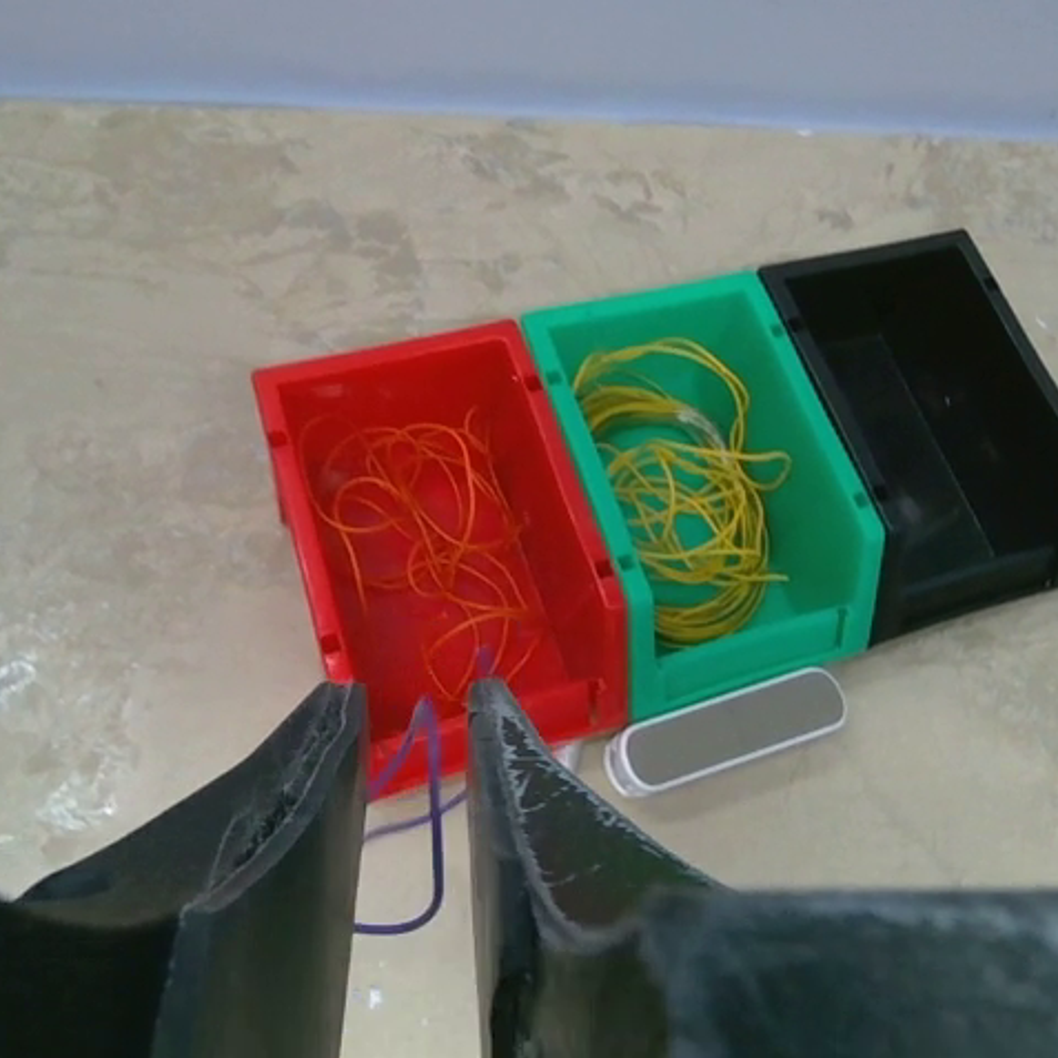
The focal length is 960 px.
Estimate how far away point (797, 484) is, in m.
0.443
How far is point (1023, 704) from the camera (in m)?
0.471
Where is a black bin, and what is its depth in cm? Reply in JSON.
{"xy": [950, 411], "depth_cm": 50.3}
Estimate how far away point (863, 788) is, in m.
0.446
